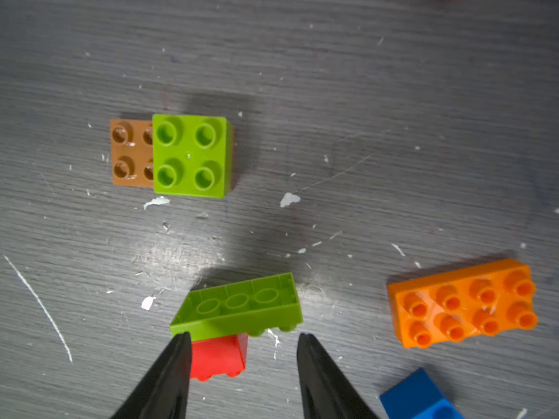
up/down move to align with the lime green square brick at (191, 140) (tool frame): 2.7 inches up
